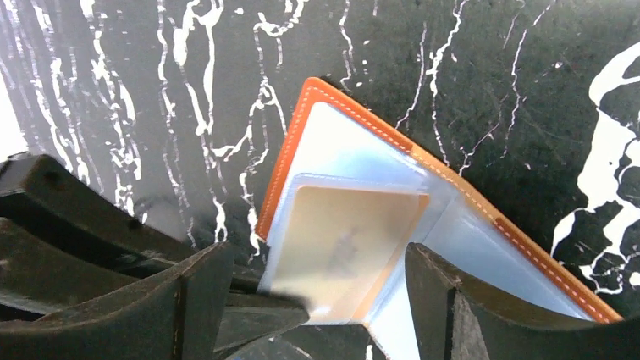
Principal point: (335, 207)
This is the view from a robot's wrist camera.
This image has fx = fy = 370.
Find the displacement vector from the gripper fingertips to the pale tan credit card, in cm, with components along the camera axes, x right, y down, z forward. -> (1.4, -1.1, -0.3)
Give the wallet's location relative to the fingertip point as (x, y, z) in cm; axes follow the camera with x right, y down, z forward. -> (1.9, -2.1, -1.0)
